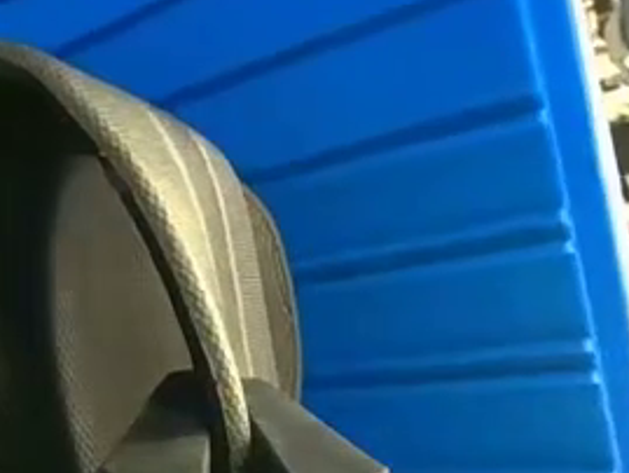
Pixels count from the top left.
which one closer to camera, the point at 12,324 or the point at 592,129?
It's the point at 12,324.
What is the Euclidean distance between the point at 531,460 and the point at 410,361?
Around 4.0cm.
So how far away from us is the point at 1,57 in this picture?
It's roughly 9.5cm from the lens.
